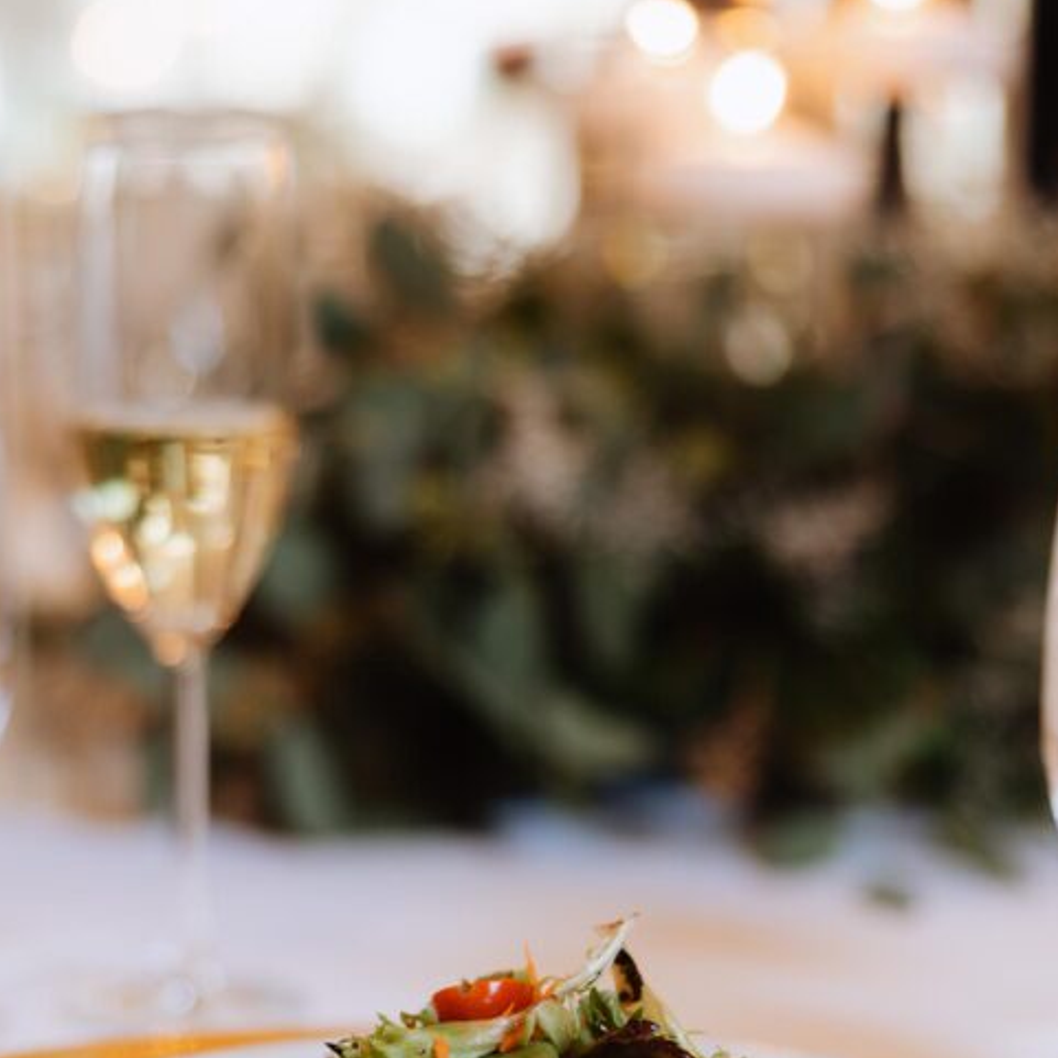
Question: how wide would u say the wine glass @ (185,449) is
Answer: 5.7cm

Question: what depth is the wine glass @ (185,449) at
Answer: 101.7cm

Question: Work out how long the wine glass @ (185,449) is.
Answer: 23.9cm

